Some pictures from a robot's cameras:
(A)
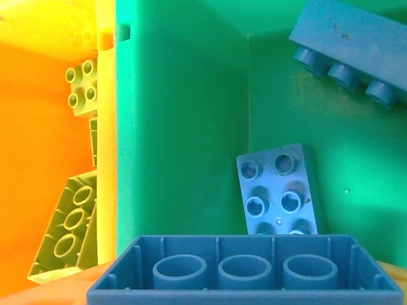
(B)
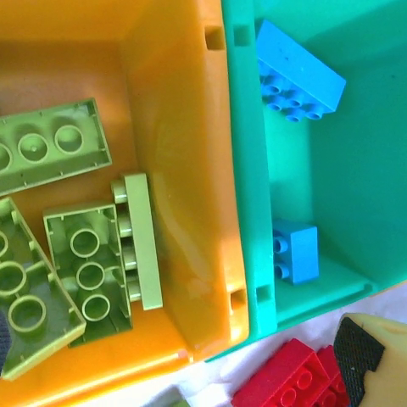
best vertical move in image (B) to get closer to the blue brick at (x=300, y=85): up
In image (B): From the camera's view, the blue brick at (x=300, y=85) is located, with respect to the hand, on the right.
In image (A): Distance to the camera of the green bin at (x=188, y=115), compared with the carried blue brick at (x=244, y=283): farther.
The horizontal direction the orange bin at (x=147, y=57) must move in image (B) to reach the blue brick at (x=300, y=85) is right.
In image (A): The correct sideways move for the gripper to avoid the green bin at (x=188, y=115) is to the right.
